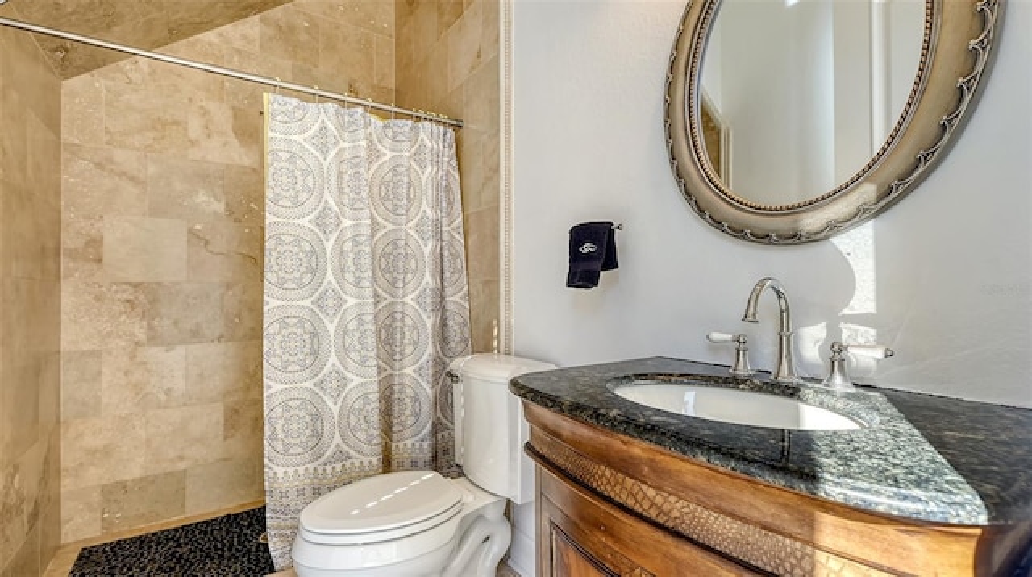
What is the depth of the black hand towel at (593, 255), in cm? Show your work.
Opposite edges: (592, 221), (592, 288)
Physical size ~ 19.2 cm
Size in pixels = 288 - 221 = 67 px
Focal length ~ 490 px
Distance from the camera = focal length * physical size / size in pixels = 490 * 19.2 / 67 = 140.4 cm
